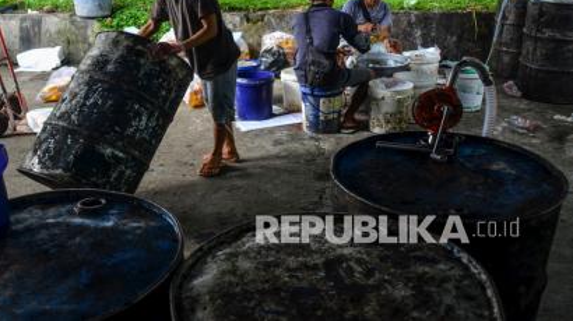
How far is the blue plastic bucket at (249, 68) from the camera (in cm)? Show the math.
Endpoints: (237, 67), (259, 67)
Physical span ≈ 27.4 cm
Apparent span = 259 - 237 = 22 px
Focal length ≈ 540 px
Depth = focal length · physical span / apparent span = 540 · 27.4 / 22 = 672.5 cm
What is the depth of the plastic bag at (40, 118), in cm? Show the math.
Endpoints: (50, 107), (35, 133)
Physical span ≈ 33.6 cm
Apparent span = √((50 - 35)² + (133 - 107)²) = 30 px
Depth = focal length · physical span / apparent span = 540 · 33.6 / 30 = 604.8 cm
